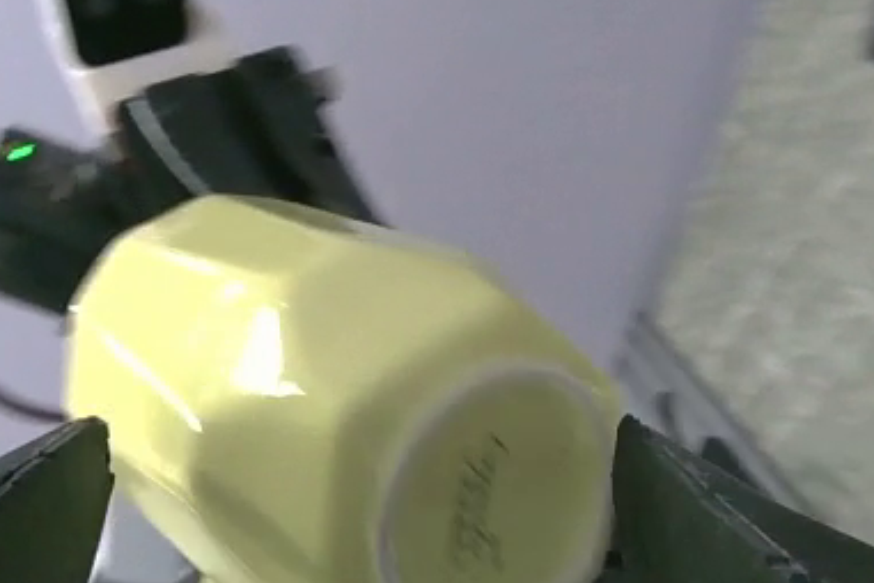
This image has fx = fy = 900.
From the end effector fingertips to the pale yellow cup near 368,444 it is 1 in.
